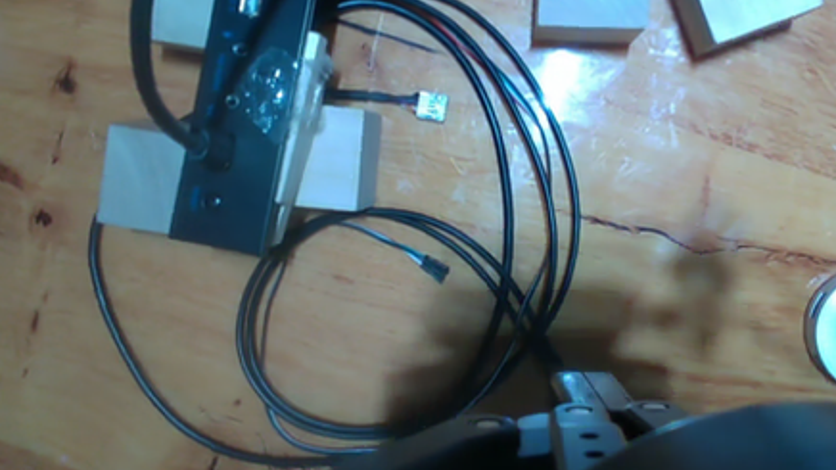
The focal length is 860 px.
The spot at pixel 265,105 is 0.08 meters above the table.
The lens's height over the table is 0.44 meters.
